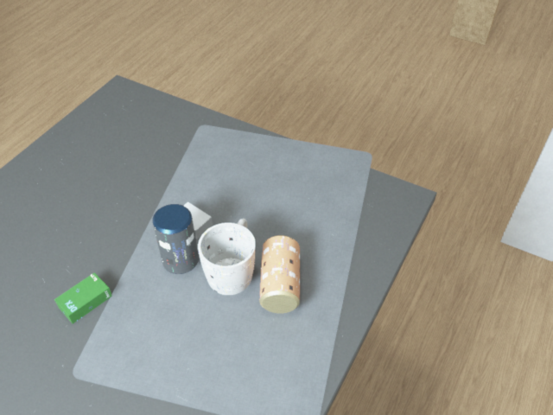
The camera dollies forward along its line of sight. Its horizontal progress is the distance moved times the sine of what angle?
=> 42°
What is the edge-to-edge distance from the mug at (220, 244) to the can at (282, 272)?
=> 1.3 cm
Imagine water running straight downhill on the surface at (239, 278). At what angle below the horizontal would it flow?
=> 85°
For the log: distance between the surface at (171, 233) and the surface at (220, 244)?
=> 11.1 cm
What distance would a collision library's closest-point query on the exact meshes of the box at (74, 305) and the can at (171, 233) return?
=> 10.2 cm
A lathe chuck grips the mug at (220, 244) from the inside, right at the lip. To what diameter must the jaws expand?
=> 8.8 cm
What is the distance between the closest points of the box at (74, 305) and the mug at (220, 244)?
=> 16.2 cm
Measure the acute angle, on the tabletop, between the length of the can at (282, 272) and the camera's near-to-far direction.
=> 1°
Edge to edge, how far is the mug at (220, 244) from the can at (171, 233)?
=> 1.8 cm
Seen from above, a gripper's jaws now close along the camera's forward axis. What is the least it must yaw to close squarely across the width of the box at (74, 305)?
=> 45°
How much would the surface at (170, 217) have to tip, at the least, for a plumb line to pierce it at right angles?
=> 0°
